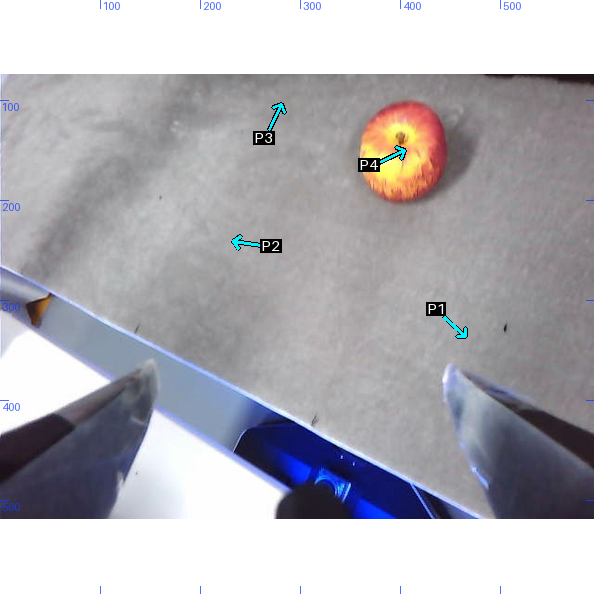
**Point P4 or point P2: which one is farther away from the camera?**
point P2

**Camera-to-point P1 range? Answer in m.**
0.318

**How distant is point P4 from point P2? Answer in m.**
0.193

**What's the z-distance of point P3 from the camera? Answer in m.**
0.468

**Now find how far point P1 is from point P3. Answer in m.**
0.323

